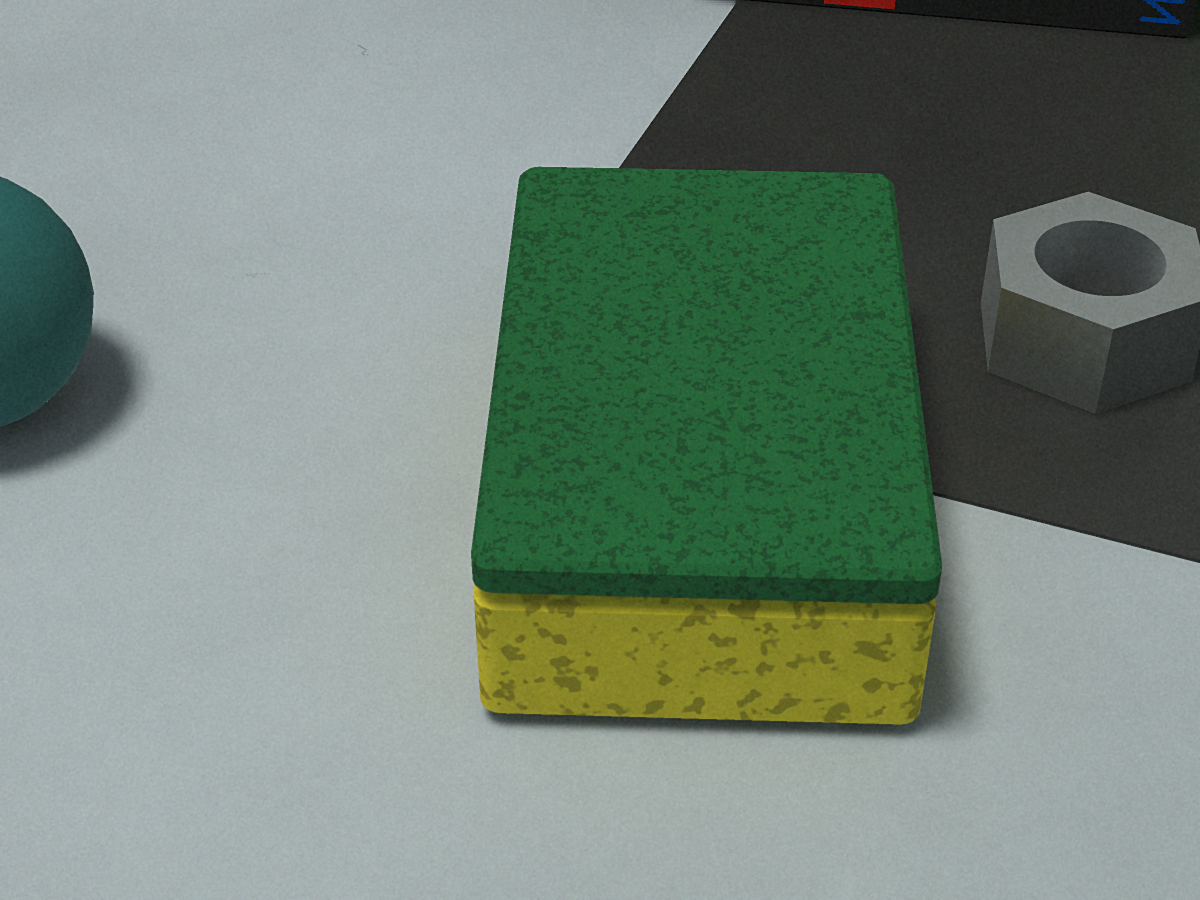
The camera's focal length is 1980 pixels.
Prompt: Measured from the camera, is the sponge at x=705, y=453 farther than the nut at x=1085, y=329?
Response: No.

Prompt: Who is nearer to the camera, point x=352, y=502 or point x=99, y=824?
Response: The closer one is point x=99, y=824.

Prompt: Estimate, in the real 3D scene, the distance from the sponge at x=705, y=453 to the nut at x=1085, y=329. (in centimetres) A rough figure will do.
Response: About 8 centimetres.

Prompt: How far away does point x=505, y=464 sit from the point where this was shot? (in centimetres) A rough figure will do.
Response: Roughly 26 centimetres.

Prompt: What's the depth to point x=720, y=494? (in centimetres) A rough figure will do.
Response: About 25 centimetres from the camera.

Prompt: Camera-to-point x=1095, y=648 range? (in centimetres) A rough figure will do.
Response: Roughly 27 centimetres.

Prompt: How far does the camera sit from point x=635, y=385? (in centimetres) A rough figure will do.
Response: The depth is 27 centimetres.

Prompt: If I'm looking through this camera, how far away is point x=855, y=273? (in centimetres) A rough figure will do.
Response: 29 centimetres or so.

